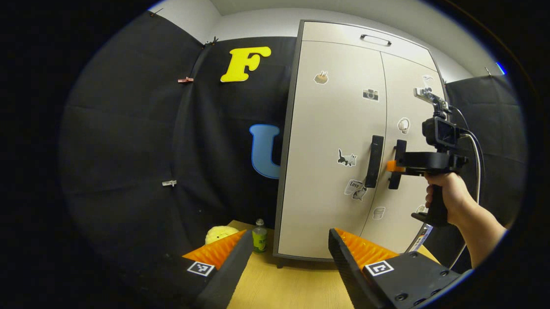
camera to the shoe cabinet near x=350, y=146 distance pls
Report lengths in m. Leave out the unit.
0.372
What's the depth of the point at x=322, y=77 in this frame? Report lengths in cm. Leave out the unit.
37.2
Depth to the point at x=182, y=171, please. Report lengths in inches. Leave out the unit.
33.4
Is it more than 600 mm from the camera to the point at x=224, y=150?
Yep
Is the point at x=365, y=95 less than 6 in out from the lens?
Nope
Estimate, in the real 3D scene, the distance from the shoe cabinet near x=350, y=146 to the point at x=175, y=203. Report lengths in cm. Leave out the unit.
100.6
